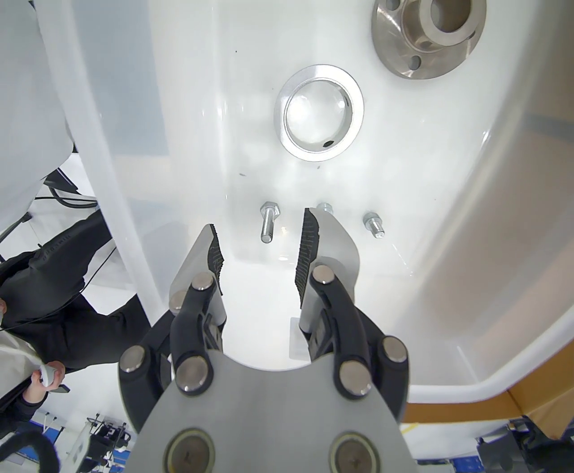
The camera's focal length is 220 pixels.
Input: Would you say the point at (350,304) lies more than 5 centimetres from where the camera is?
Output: Yes.
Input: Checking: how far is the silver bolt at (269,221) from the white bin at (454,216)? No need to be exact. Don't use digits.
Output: Fourteen centimetres.
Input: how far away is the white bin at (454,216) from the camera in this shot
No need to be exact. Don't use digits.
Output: Fifteen centimetres.
